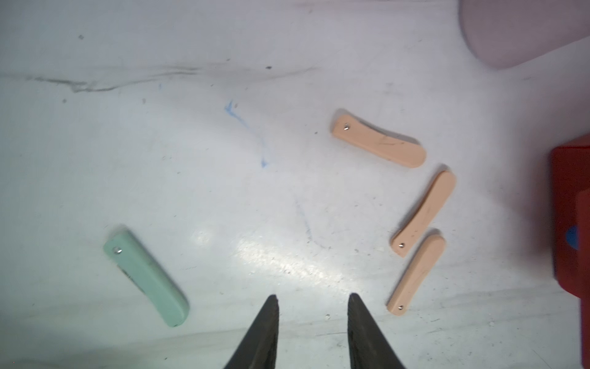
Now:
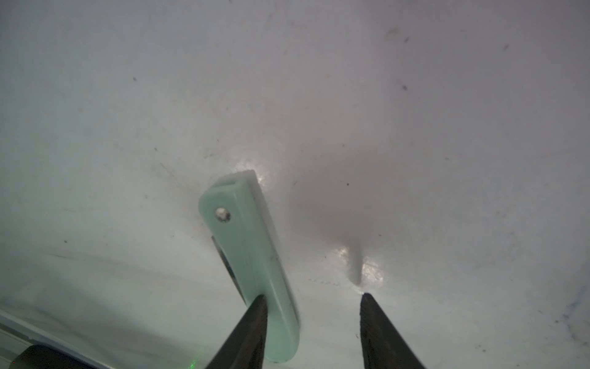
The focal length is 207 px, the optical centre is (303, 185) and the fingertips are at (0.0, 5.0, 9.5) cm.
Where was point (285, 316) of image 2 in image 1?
[171, 296]
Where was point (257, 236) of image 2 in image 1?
[138, 255]
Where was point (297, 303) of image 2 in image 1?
[179, 286]
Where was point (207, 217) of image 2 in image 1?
[110, 254]
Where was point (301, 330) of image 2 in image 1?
[189, 303]
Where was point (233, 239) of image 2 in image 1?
[126, 261]
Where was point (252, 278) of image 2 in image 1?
[145, 279]
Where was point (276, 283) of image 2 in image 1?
[158, 278]
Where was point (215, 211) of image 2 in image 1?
[113, 250]
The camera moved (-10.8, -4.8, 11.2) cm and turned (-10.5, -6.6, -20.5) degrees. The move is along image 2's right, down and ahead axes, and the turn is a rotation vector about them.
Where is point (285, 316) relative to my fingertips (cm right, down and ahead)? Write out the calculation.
Same point in image 1: (171, 296)
Lens distortion: small
Without the rotation = (171, 296) rotated by (10.5, 6.6, 20.5) degrees = (188, 205)
Shift in y = 205 - 316 = -111 px
Pixels from centre = 205 - 185 = 20 px
Depth = (focal length * move down - pixels from centre * move ahead) / shift = (207 * (-4.8) - 20 * 11.2) / (-111) = (-993.6 - 224) / (-111) = -1217.6 / (-111) = 11.0 cm
Right of the camera ≈ -1.0 cm
Down from the camera ≈ 6.5 cm
From the fingertips = (right, down, depth) - fingertips = (-1.0, 6.5, 11.0) - (0.0, 5.0, 9.5) = (-1.0, 1.5, 1.5) cm
Between the fingers? no
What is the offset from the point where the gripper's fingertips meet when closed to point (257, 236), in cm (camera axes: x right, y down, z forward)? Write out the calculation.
Same point in image 1: (138, 255)
Lens distortion: small
Without the rotation = (138, 255) rotated by (10.5, 6.6, 20.5) degrees = (170, 160)
Shift in x = 170 - 257 = -87 px
Pixels from centre = 170 - 303 = -133 px
Depth = (focal length * move right - pixels from centre * move ahead) / shift = (207 * (-10.8) - (-133) * 11.2) / (-87) = (-2235.6 - (-1489.6)) / (-87) = -746 / (-87) = 8.6 cm
Right of the camera = (x - centre x) * depth / focal length = (257 - 303) * 8.6 / 207 = -1.9 cm
Down from the camera = (y - centre y) * depth / focal length = (236 - 185) * 8.6 / 207 = 2.1 cm
From the fingertips = (right, down, depth) - fingertips = (-1.9, 2.1, 8.6) - (0.0, 5.0, 9.5) = (-1.9, -2.9, -0.9) cm
Between the fingers? no
